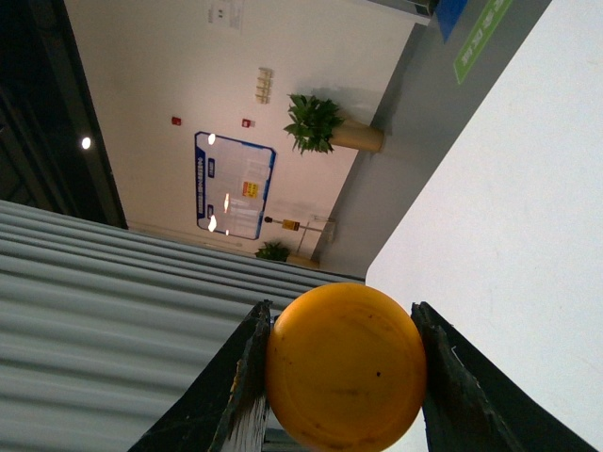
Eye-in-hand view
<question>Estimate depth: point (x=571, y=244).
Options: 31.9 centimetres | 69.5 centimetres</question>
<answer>31.9 centimetres</answer>
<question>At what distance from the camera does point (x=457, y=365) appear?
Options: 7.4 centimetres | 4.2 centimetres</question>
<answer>7.4 centimetres</answer>
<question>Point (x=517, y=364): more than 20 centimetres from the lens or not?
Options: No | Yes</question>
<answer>Yes</answer>
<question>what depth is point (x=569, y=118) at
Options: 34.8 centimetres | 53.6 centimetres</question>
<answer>34.8 centimetres</answer>
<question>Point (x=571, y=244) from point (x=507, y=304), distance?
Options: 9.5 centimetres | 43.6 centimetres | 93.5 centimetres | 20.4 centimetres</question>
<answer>9.5 centimetres</answer>
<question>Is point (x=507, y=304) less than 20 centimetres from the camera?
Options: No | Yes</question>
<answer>No</answer>
